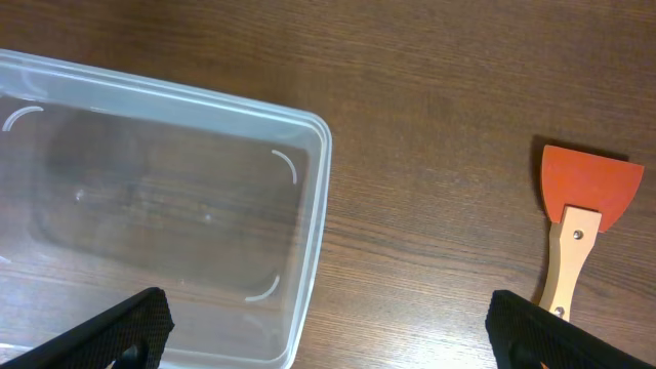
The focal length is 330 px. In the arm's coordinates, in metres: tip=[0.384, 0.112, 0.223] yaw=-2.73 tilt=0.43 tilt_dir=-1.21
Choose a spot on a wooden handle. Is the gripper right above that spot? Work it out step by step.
Wooden handle: pixel (572, 235)
Spot straight below the gripper: (321, 218)
Gap right in the picture: about 0.239 m
Gap up in the picture: about -0.014 m
Picture right, in the arm's axes = (cos(yaw), sin(yaw)) = (cos(-2.73), sin(-2.73)) = (-0.916, -0.400)
Picture up, in the arm's axes = (-sin(yaw), cos(yaw)) = (0.400, -0.916)
Move = gap right * picture right + gap up * picture up = 0.239 * (-0.916, -0.400) + (-0.014) * (0.400, -0.916) = (-0.225, -0.083) m
Goal = tip + move = (0.384, 0.112) + (-0.225, -0.083) = (0.159, 0.029) m
Length of the move = sqrt((-0.225)^2 + (-0.083)^2) = 0.240 m
Lined up (within 0.02 m)? 0.240 >= 0.02, so no
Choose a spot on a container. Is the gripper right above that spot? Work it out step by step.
Container: pixel (165, 174)
Spot straight below the gripper: (321, 218)
Gap right in the picture: about -0.154 m
Gap up in the picture: about 0.043 m
Picture right, in the arm's axes = (cos(yaw), sin(yaw)) = (cos(-2.73), sin(-2.73)) = (-0.916, -0.400)
Picture up, in the arm's axes = (-sin(yaw), cos(yaw)) = (0.400, -0.916)
Move = gap right * picture right + gap up * picture up = -0.154 * (-0.916, -0.400) + 0.043 * (0.400, -0.916) = (0.158, 0.022) m
Goal = tip + move = (0.384, 0.112) + (0.158, 0.022) = (0.542, 0.134) m
Length of the move = sqrt(0.158^2 + 0.022^2) = 0.160 m
Lined up (within 0.02 m)? 0.160 >= 0.02, so no
